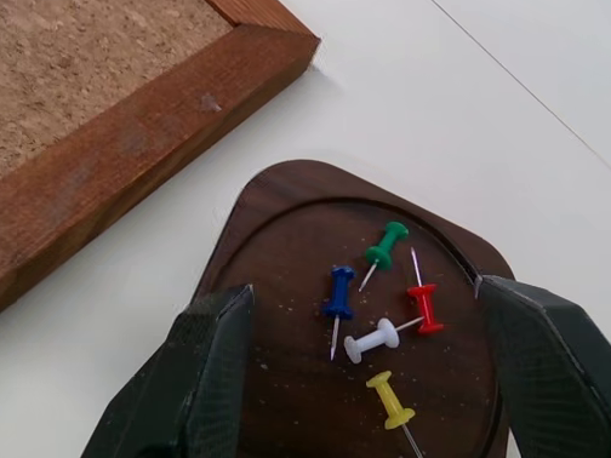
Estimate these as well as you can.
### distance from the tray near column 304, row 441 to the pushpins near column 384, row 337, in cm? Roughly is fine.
3 cm

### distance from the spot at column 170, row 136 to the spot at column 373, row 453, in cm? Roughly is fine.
10 cm

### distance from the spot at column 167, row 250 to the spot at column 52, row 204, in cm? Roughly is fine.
3 cm

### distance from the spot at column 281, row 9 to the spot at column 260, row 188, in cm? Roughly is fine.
6 cm

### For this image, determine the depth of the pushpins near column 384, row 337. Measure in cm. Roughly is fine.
13 cm

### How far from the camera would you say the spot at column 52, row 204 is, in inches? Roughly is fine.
4 in

